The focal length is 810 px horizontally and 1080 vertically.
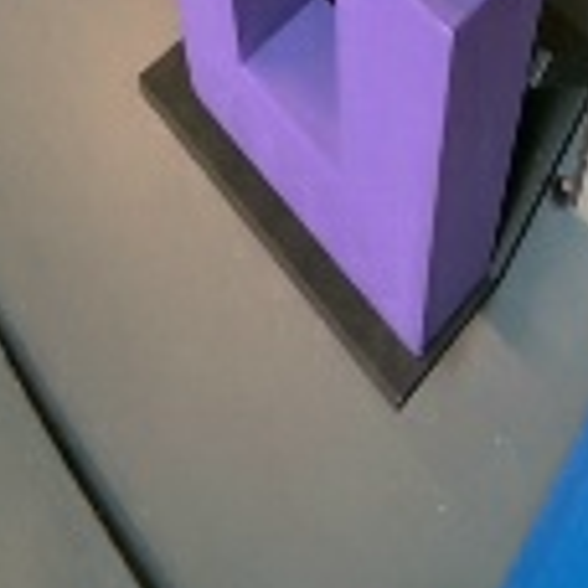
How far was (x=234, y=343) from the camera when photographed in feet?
0.999

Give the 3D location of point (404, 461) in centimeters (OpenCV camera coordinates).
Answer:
(3.6, 4.0, 26.4)

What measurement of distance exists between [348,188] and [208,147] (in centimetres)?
6.6

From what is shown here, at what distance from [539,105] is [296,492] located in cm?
13.8

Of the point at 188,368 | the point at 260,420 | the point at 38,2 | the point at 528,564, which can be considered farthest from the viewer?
the point at 38,2

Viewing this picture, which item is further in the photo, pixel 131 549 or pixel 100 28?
pixel 131 549

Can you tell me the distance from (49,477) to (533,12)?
275mm

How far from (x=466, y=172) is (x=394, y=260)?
0.032 metres

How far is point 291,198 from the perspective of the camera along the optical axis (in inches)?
9.34

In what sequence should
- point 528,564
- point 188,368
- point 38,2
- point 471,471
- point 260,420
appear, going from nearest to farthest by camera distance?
point 528,564
point 471,471
point 260,420
point 188,368
point 38,2

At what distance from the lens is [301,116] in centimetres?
21.0

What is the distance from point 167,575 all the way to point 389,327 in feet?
0.527

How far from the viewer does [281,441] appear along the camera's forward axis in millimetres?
296

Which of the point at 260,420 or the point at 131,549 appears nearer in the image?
the point at 260,420

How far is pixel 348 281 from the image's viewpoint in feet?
0.760

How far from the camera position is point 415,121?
15.8cm

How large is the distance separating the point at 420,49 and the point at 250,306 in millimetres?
162

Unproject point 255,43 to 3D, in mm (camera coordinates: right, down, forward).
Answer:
(-10, -51, 217)

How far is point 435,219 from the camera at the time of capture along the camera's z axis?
0.175 meters

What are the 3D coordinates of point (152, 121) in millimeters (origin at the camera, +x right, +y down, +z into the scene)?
(-54, -51, 317)

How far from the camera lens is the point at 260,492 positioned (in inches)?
12.03

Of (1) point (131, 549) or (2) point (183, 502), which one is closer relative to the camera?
(2) point (183, 502)

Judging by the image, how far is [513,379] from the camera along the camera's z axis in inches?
9.31
